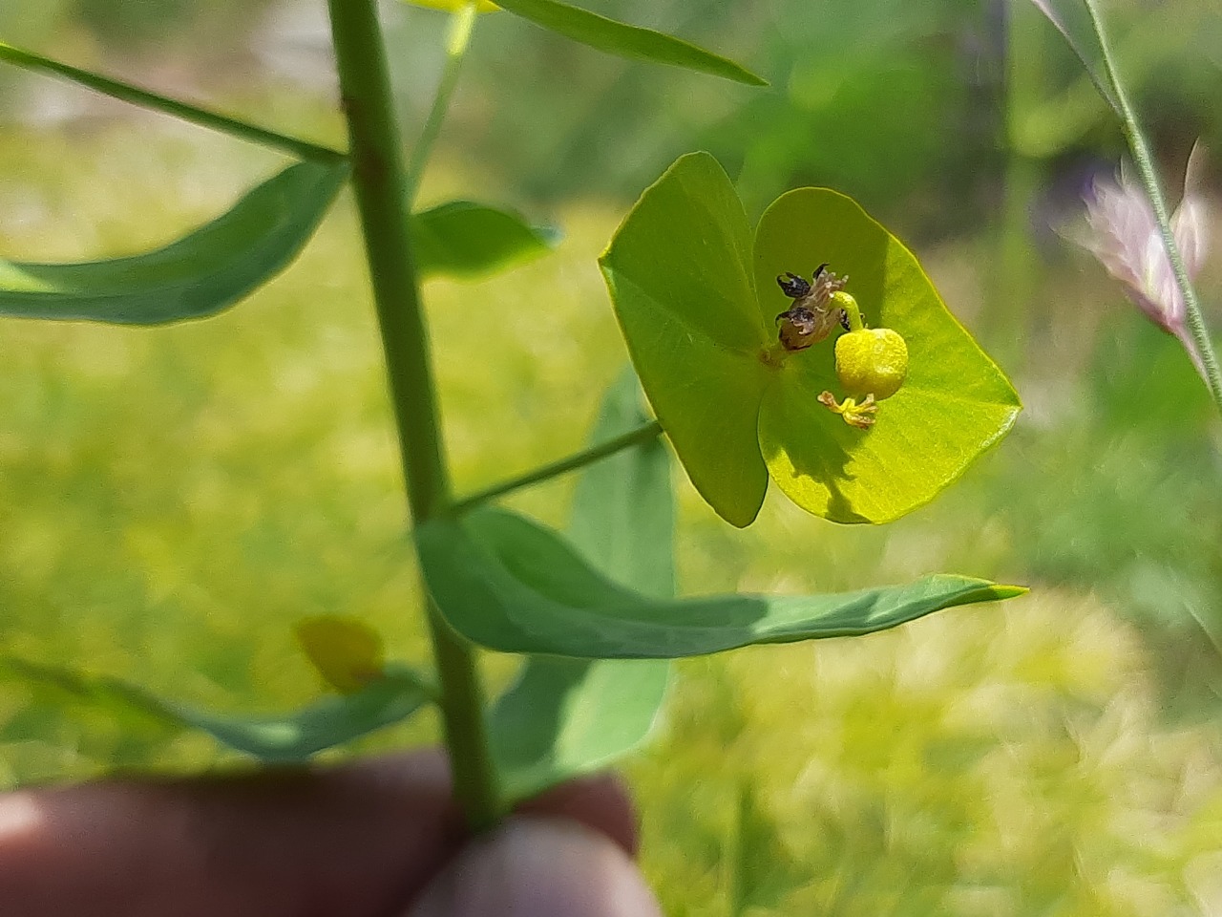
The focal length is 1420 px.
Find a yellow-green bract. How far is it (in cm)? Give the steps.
Position in the image: (769, 392)
Edges: (622, 226), (956, 476)
Size in the image = sqrt((956 - 622)**2 + (476 - 226)**2) = 417 px
True size ~ 1.7 cm
Distance = focal length * true size / size in the image = 1420 * 1.7 / 417 = 5.8 cm
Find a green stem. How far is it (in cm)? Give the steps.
Position in the image: (563, 465)
Edges: (453, 509), (662, 426)
Size in the image = sqrt((662 - 453)**2 + (509 - 426)**2) = 225 px
True size ~ 1.0 cm
Distance = focal length * true size / size in the image = 1420 * 1.0 / 225 = 6.3 cm
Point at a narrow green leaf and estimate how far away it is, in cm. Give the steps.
Position in the image: (621, 623)
Edges: (426, 579), (1021, 593)
Size in the image = sqrt((1021 - 426)**2 + (593 - 579)**2) = 595 px
True size ~ 2.7 cm
Distance = focal length * true size / size in the image = 1420 * 2.7 / 595 = 6.4 cm
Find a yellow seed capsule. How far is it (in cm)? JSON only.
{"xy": [872, 362], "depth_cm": 5.5}
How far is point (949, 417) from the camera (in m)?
0.058
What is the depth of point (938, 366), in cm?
5.8
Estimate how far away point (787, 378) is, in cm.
6.0
